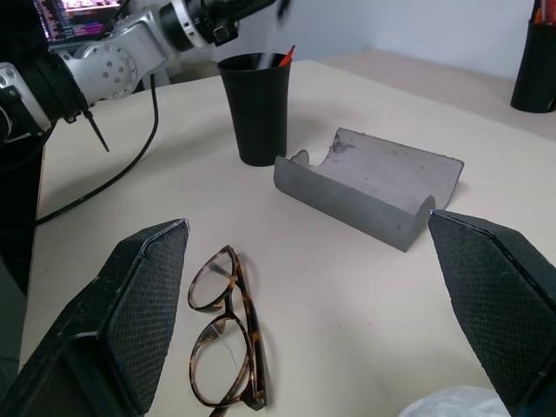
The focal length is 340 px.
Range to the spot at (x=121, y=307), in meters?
approximately 0.061 meters

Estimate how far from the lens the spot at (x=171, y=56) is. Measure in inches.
approximately 14.7 inches

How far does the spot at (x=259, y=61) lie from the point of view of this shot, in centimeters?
approximately 38.9 centimeters

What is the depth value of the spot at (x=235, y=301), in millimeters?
approximately 263 millimeters

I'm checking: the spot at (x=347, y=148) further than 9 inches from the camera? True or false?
true

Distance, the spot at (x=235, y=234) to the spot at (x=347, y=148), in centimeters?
approximately 18.2 centimeters

